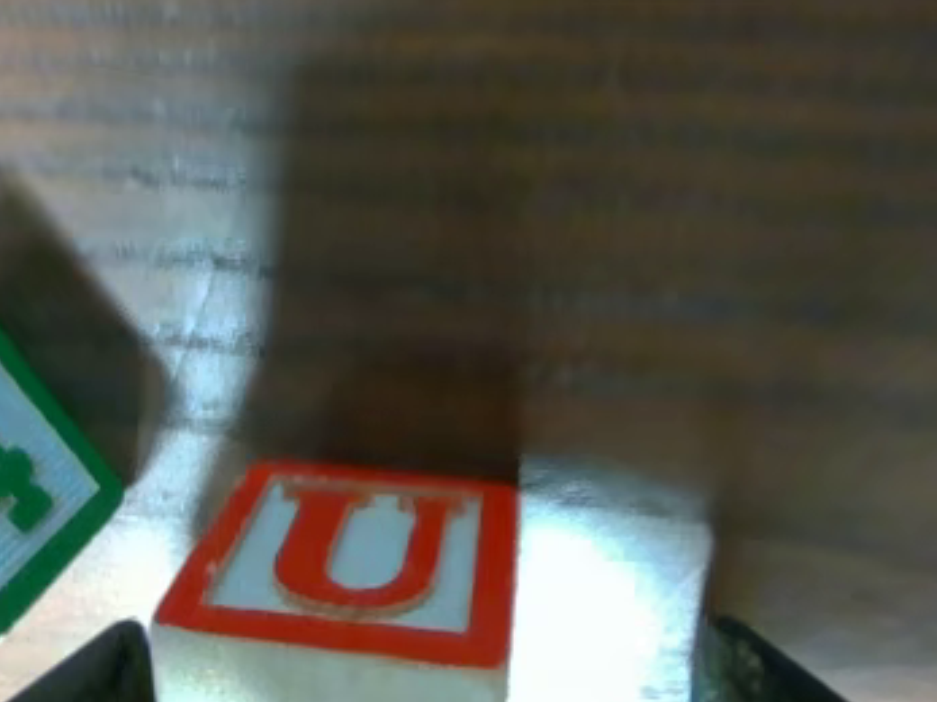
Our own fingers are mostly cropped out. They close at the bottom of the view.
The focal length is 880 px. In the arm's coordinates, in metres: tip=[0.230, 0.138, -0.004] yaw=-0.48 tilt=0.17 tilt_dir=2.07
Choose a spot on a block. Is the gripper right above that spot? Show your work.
Block: pixel (338, 608)
Where the gripper would land: (408, 695)
Error right in the image ~ -0.005 m
Error up in the image ~ 0.020 m
Image right, in the arm's axes = (cos(yaw), sin(yaw)) = (cos(-0.48), sin(-0.48)) = (0.887, -0.462)
Image up, in the arm's axes = (-sin(yaw), cos(yaw)) = (0.462, 0.887)
Move = error right * image right + error up * image up = -0.005 * (0.887, -0.462) + 0.020 * (0.462, 0.887) = (0.005, 0.020) m
New position = tip + move = (0.230, 0.138) + (0.005, 0.020) = (0.235, 0.158) m
Length of the move = sqrt(0.005**2 + 0.020**2) = 0.021 m
Lined up (within 0.02 m)? 0.021 >= 0.02, so no
